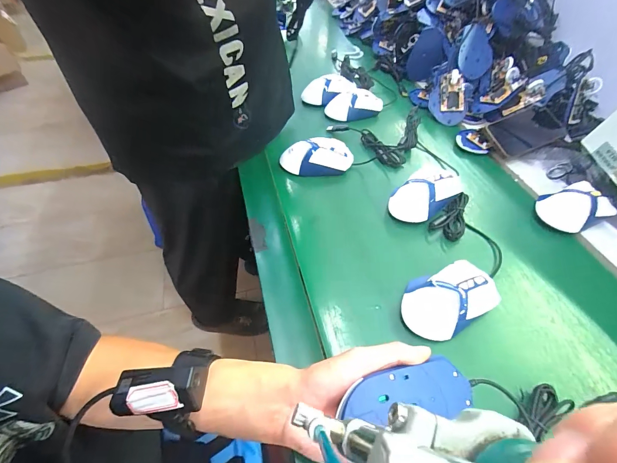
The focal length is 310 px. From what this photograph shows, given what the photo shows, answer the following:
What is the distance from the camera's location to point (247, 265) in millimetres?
1220

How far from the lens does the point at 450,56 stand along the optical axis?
738 millimetres

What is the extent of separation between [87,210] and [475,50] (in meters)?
1.904

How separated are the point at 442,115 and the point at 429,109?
32mm

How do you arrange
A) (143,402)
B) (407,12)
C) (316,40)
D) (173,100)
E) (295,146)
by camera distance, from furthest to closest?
(316,40), (407,12), (295,146), (173,100), (143,402)

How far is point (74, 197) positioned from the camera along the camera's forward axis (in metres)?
1.768

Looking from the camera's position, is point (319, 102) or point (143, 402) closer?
point (143, 402)

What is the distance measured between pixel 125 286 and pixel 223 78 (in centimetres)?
123.6

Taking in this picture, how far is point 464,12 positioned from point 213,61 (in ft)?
2.422

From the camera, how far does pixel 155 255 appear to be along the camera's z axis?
4.617 ft

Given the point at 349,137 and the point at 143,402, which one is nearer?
the point at 143,402

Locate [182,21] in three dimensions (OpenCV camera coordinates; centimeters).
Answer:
(-15.8, -26.2, 38.7)

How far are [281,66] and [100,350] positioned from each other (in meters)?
0.591

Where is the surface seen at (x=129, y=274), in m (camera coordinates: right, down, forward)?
(-0.803, 0.193, 1.385)

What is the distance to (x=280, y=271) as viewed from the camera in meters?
0.420

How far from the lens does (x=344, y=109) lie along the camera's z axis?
655 millimetres

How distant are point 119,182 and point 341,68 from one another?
4.706ft

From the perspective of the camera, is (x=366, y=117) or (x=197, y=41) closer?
(x=197, y=41)

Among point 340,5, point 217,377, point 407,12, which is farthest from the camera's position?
point 340,5

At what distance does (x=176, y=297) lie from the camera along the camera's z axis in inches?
51.64

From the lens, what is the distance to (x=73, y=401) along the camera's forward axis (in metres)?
0.284

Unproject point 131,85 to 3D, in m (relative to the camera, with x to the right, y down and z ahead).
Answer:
(-0.253, -0.207, 0.440)

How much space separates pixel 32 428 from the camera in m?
0.240
